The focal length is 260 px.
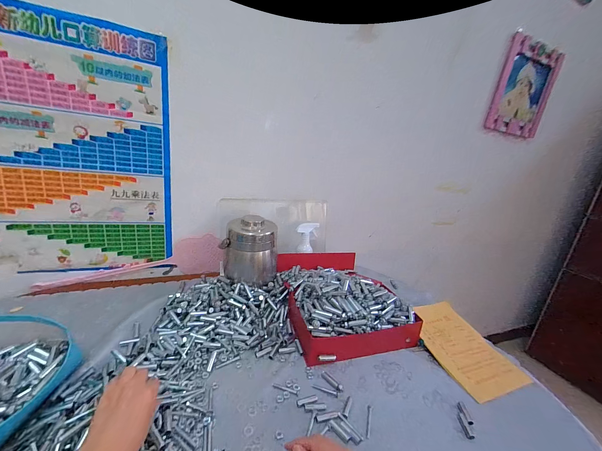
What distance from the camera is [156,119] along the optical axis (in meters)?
0.702

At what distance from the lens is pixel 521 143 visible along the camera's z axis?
3.915ft

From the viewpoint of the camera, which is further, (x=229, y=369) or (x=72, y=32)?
(x=72, y=32)

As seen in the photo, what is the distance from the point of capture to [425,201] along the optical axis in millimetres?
1309

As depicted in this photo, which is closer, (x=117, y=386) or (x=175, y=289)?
(x=117, y=386)

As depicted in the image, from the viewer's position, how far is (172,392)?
0.459m

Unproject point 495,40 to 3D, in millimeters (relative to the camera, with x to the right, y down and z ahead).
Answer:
(759, -721, 996)

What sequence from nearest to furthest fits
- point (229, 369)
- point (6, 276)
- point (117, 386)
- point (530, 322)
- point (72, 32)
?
point (117, 386) < point (229, 369) < point (72, 32) < point (6, 276) < point (530, 322)

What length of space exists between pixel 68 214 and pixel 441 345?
3.447 feet

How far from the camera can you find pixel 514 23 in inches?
37.55

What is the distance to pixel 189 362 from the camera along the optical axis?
52.7 cm

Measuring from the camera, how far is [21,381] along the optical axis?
1.309 feet

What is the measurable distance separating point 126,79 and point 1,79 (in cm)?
24.9

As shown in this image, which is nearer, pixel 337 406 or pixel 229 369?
pixel 337 406

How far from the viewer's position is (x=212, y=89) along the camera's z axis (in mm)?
770

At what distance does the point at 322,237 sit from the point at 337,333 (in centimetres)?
49.3

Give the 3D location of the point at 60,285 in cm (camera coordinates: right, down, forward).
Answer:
(-70.4, 17.6, 74.8)

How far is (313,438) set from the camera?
0.349 meters

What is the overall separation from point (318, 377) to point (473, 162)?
1307 millimetres

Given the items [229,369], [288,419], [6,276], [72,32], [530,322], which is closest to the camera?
[288,419]

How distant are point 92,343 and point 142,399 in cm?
32.5

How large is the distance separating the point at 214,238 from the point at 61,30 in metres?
0.626

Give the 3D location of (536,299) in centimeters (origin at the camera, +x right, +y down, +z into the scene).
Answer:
(117.4, 36.9, 127.2)
